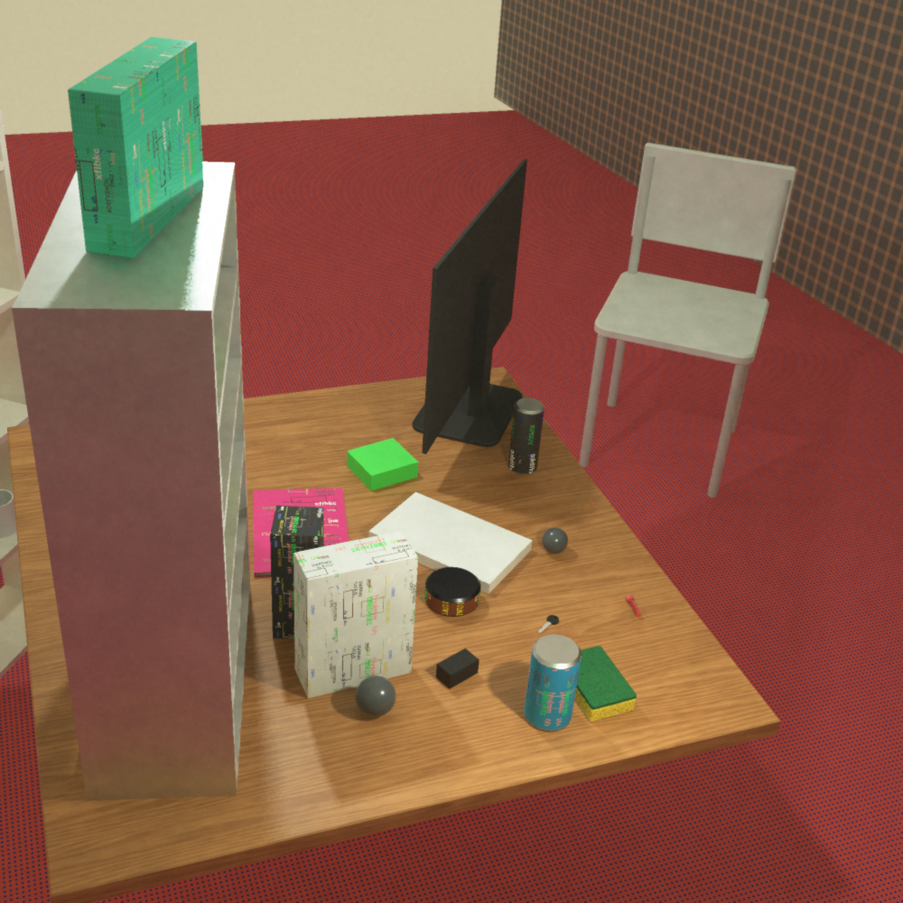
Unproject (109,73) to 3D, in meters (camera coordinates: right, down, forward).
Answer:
(-0.339, -0.375, 1.185)

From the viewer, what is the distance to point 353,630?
5.297ft

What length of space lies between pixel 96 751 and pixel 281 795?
235 mm

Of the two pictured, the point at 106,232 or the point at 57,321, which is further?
the point at 106,232

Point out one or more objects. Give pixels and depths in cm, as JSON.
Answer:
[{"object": "ball", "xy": [554, 540], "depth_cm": 193.2}]

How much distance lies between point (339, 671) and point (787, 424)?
98.25 inches

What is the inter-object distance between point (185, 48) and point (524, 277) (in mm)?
3377

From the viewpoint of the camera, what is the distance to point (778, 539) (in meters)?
3.267

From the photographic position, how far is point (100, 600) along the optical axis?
131.0 centimetres

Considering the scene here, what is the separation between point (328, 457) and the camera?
215.6 centimetres

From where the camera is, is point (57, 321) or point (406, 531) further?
point (406, 531)

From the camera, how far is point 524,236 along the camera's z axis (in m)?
4.944

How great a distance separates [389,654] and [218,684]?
1.078ft

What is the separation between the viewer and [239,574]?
64.35 inches

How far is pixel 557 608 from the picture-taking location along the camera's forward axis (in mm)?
1844

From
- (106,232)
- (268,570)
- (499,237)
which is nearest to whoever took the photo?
(106,232)

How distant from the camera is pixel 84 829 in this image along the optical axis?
1.443 m

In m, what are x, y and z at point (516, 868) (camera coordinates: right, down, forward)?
(0.126, 0.805, 2.308)
